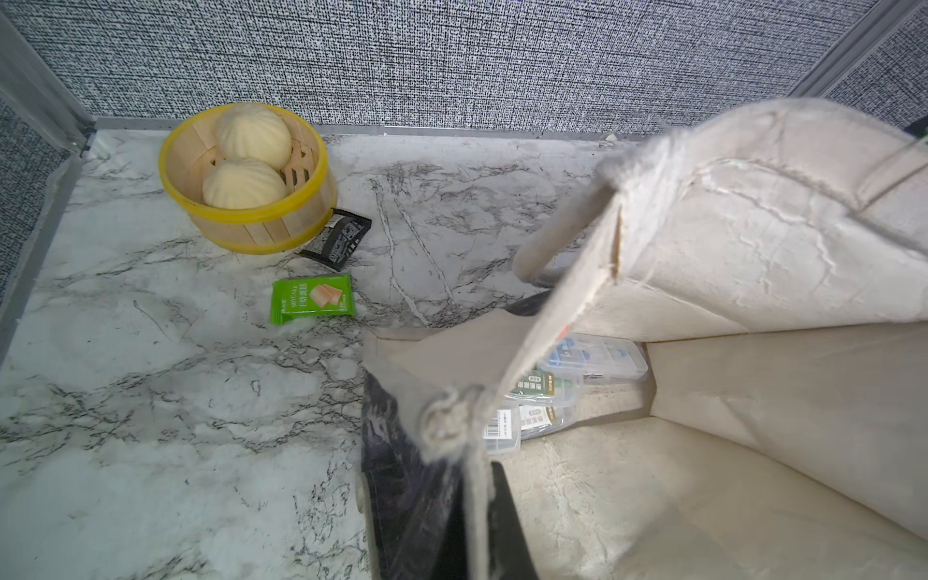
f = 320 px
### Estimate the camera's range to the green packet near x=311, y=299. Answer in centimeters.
34.6

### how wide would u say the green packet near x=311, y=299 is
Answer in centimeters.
4.2

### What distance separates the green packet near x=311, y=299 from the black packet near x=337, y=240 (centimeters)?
7.2

